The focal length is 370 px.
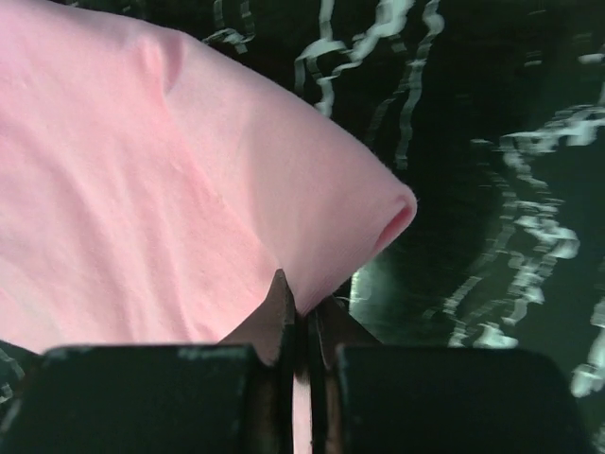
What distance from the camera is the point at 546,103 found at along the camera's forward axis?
16.4cm

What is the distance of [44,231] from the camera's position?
0.728 ft

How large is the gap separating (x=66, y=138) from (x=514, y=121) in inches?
8.90

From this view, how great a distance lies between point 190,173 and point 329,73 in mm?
82

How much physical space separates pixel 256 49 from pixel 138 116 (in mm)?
65

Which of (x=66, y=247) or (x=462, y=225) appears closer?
(x=462, y=225)

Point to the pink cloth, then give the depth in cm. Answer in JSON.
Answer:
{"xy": [189, 218], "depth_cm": 18.9}

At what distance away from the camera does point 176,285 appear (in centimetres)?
20.7

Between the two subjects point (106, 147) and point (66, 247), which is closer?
point (106, 147)

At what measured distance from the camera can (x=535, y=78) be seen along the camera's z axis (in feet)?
0.527

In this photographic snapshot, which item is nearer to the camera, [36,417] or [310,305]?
[36,417]

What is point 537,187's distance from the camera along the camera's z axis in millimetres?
178

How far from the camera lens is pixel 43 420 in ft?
0.099

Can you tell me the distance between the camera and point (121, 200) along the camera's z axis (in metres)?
0.201

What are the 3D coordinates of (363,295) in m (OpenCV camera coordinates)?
(0.033, 0.038, 0.216)

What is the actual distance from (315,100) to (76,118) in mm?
124

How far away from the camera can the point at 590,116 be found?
16.3 cm

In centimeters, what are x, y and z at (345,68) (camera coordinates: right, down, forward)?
(1.8, -7.6, 17.2)
